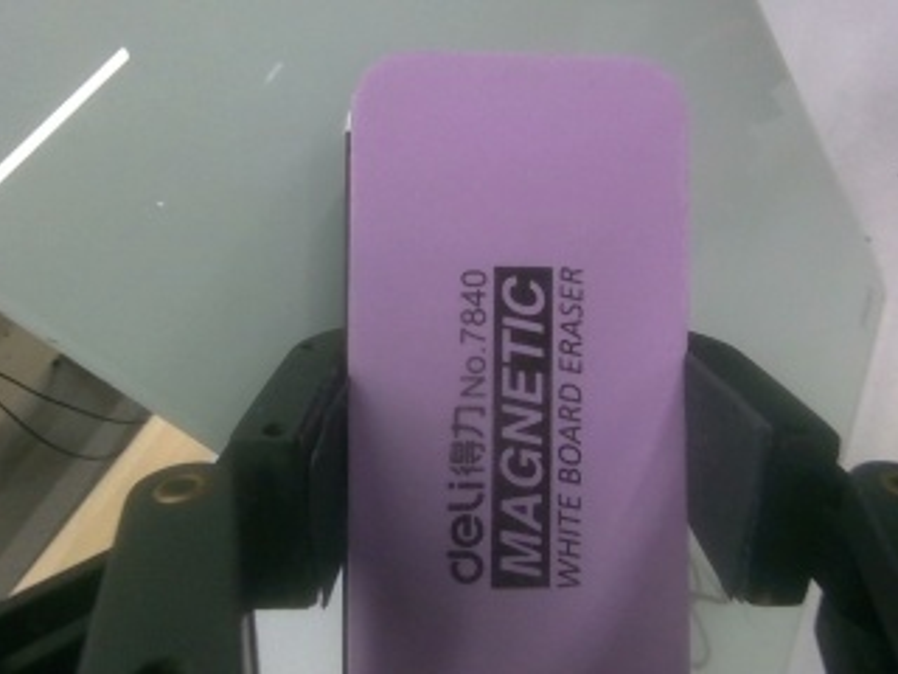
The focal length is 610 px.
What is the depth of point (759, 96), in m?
0.207
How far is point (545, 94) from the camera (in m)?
0.088
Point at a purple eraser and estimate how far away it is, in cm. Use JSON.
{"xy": [520, 167], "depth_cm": 8.7}
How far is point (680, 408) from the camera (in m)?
0.088
